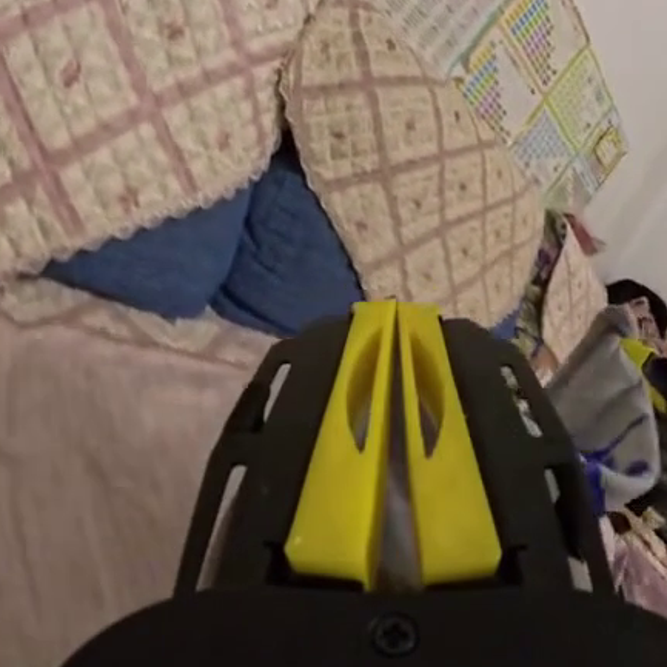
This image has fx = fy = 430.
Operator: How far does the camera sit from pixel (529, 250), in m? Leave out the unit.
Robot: 1.809
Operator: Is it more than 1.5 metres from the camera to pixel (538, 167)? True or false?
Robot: True.
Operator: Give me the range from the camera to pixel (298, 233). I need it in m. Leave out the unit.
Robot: 1.149
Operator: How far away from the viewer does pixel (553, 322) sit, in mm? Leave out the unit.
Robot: 2200
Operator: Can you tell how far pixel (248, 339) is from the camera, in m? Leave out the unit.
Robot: 1.112
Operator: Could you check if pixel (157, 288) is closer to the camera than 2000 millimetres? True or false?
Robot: True.
